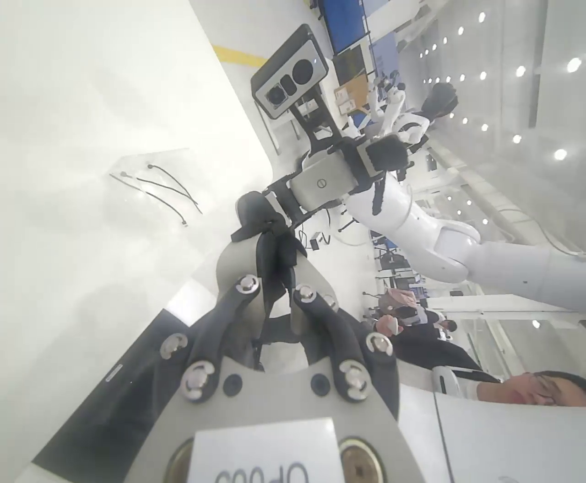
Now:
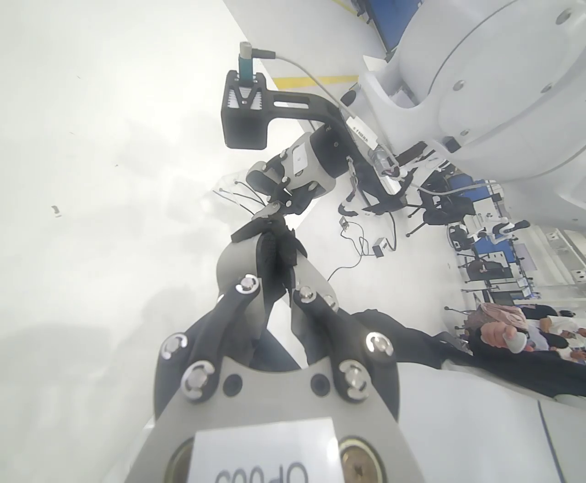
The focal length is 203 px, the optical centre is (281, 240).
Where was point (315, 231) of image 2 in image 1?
hidden
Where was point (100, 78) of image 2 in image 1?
out of view
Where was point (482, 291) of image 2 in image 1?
[389, 278]
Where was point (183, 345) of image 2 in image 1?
on the gripper
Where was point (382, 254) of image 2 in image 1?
[317, 247]
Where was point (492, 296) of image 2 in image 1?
[395, 282]
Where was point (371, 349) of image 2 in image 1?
on the gripper
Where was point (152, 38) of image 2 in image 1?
out of view
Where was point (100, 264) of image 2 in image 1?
out of view
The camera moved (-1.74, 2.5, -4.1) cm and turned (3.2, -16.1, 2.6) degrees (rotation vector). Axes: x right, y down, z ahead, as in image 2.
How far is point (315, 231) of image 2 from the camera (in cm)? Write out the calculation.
Same point in image 1: hidden, so can't triangulate
Depth by eye ~ 158.5 cm
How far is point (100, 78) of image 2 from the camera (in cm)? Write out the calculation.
Same point in image 1: out of view, so can't triangulate
Depth by eye ~ 25.0 cm
